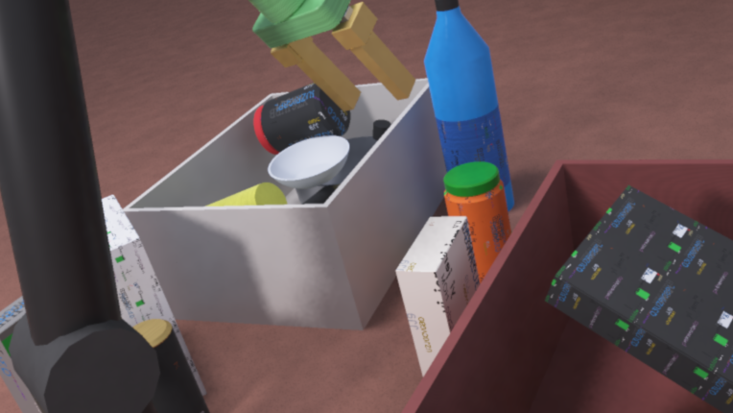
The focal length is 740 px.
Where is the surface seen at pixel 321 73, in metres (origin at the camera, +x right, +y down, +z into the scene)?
(-0.044, -0.130, 0.723)

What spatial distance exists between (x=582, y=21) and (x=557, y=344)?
4.044ft

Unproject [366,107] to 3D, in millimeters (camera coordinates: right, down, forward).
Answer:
(1, -160, 1188)

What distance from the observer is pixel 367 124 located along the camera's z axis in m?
1.204

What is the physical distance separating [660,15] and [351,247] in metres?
1.192

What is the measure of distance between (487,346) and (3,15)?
0.428m

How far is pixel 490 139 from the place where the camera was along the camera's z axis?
39.32 inches

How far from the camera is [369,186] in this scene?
907mm

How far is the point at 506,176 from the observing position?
1037 mm

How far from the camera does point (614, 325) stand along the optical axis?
53.5cm

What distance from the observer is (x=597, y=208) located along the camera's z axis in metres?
0.774

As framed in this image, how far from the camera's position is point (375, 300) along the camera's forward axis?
916mm

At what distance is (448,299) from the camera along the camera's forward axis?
2.110 feet

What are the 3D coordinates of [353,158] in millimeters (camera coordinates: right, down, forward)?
(-21, -77, 1199)

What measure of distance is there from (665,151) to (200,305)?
28.09 inches

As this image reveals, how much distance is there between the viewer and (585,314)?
54.9cm

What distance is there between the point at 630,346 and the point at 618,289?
0.042 metres
